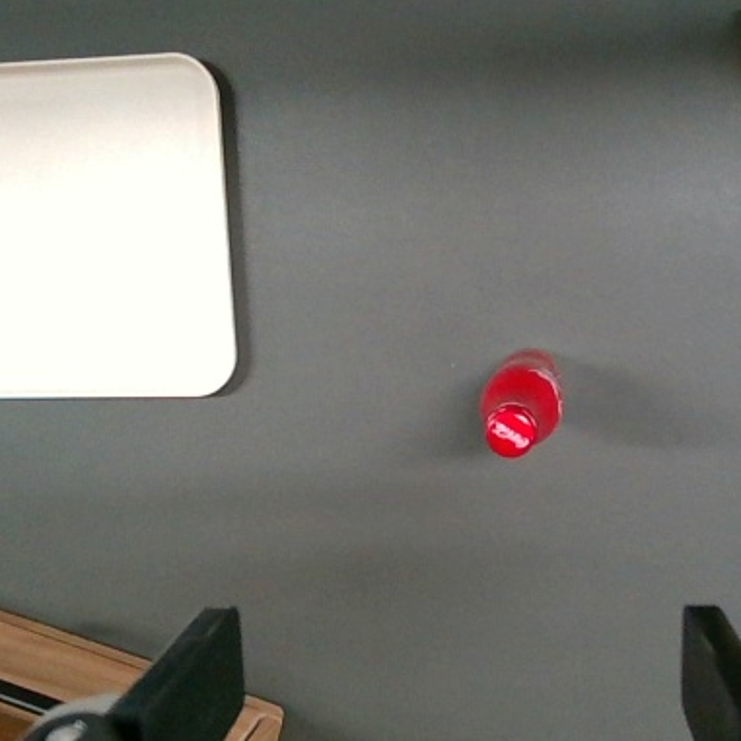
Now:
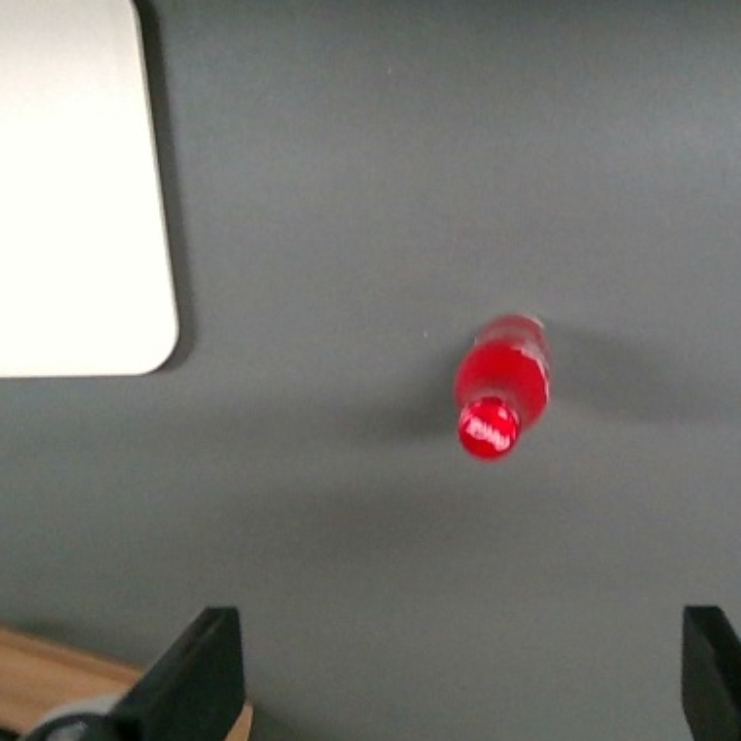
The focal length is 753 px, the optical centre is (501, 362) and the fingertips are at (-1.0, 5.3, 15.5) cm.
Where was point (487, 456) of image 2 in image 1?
[508, 455]
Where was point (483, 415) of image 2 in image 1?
[506, 419]
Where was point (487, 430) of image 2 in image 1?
[509, 432]
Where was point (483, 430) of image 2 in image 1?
[506, 431]
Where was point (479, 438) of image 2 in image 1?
[503, 437]
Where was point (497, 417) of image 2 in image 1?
[518, 421]
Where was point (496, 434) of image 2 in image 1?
[517, 436]
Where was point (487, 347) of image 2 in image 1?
[507, 370]
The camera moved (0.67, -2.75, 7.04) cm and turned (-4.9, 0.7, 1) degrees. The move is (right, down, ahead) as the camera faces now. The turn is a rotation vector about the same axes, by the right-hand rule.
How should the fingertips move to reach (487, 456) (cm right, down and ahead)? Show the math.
Same point in image 1: (508, 455)
Lens distortion: small
Corrected for the turn = (508, 455) rotated by (4.9, -0.7, -1) degrees = (500, 390)
Parallax in y = 390 - 456 = -66 px
Pixels from centre = 390 - 362 = 28 px
Depth = (focal length * move down - pixels from centre * move ahead) / parallax = (753 * (-2.75) - 28 * 7.04) / (-66) = (-2070.75 - 197.12) / (-66) = -2267.87 / (-66) = 34.4 cm
Right of the camera = (x - centre x) * depth / focal length = (487 - 501) * 34.4 / 753 = -0.6 cm
Down from the camera = (y - centre y) * depth / focal length = (456 - 362) * 34.4 / 753 = 4.3 cm
From the fingertips = (right, down, depth) - fingertips = (-0.6, 4.3, 34.4) - (-1.0, 5.3, 15.5) = (0.4, -1.0, 18.9) cm
Is that point where the fingertips would close? no
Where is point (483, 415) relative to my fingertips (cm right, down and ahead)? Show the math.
Same point in image 1: (506, 419)
Lens distortion: small
Corrected for the turn = (506, 419) rotated by (4.9, -0.7, -1) degrees = (497, 354)
Parallax in y = 354 - 415 = -61 px
Pixels from centre = 354 - 362 = -8 px
Depth = (focal length * move down - pixels from centre * move ahead) / parallax = (753 * (-2.75) - (-8) * 7.04) / (-61) = (-2070.75 - (-56.32)) / (-61) = -2014.43 / (-61) = 33.0 cm
Right of the camera = (x - centre x) * depth / focal length = (483 - 501) * 33.0 / 753 = -0.8 cm
Down from the camera = (y - centre y) * depth / focal length = (415 - 362) * 33.0 / 753 = 2.3 cm
From the fingertips = (right, down, depth) - fingertips = (-0.8, 2.3, 33.0) - (-1.0, 5.3, 15.5) = (0.2, -3.0, 17.5) cm
Is that point where the fingertips would close? no
